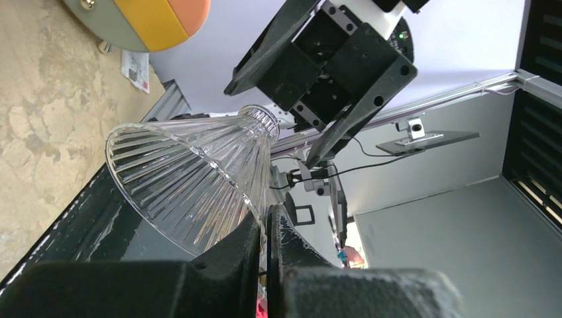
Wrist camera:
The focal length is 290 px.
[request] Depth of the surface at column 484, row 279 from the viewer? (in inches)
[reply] 99.0
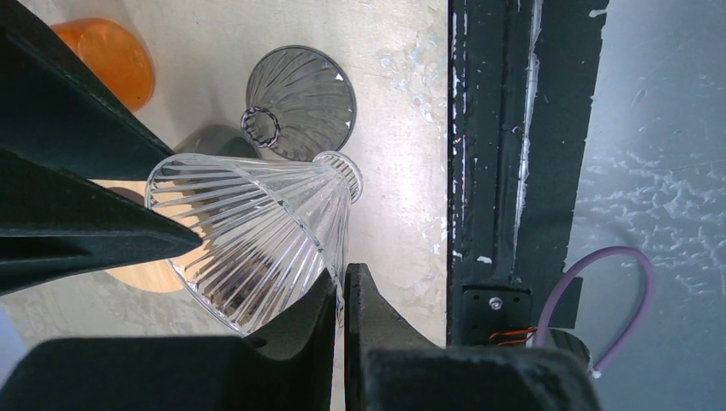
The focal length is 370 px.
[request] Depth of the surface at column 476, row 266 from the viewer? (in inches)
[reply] 15.1
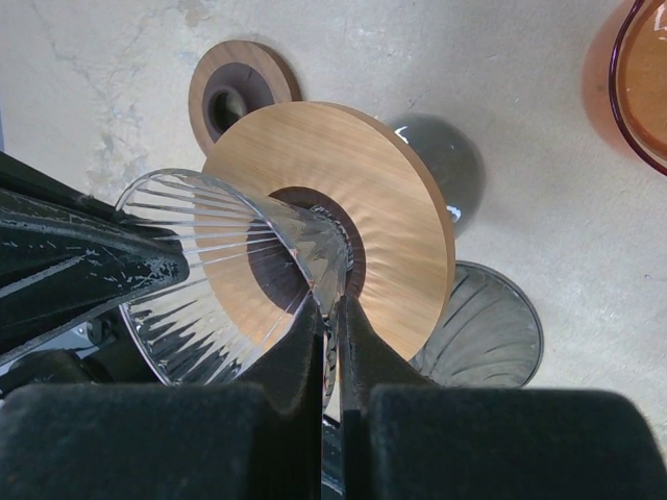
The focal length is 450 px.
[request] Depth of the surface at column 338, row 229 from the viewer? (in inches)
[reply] 6.9
